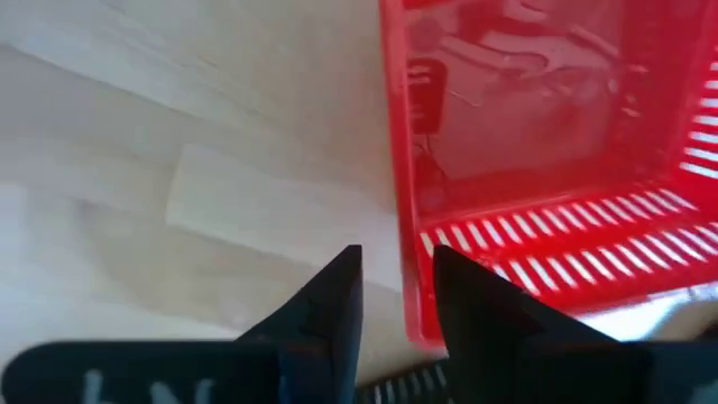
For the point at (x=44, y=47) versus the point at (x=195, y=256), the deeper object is the point at (x=195, y=256).
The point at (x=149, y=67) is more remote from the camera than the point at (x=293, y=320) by 56 mm.
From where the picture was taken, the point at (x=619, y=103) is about 146 mm away.
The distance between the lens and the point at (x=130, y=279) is 152 mm.
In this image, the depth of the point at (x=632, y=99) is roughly 146 mm.
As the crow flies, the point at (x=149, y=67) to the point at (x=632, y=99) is 182 mm.
